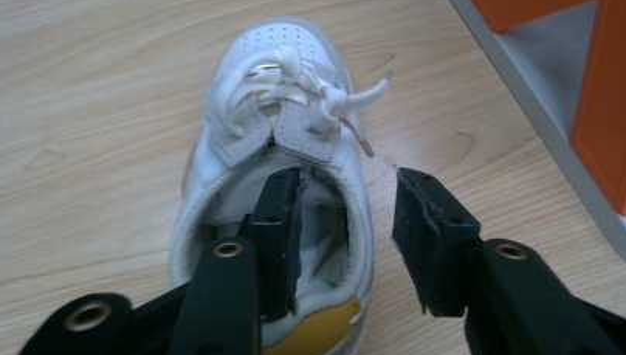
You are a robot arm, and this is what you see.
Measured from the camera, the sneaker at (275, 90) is 10.4 centimetres away.
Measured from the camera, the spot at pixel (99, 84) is 20.0 centimetres away.
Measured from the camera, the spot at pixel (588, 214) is 15.0 centimetres away.
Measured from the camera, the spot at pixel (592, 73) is 13.0 centimetres away.
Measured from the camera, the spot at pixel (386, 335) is 13.6 centimetres away.
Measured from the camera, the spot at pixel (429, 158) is 16.6 centimetres away.
